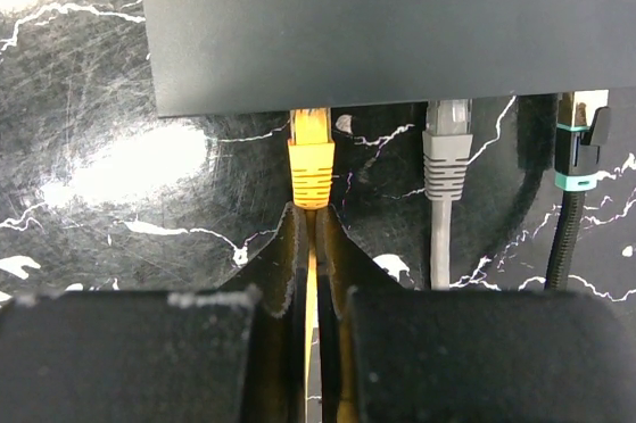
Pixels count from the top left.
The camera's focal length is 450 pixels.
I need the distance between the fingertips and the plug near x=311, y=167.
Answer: 0.8 in
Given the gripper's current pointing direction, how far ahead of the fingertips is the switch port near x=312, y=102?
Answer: 0.2 in
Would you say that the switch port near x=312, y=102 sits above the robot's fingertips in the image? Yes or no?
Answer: Yes
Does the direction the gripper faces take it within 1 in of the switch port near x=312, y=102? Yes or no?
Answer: No
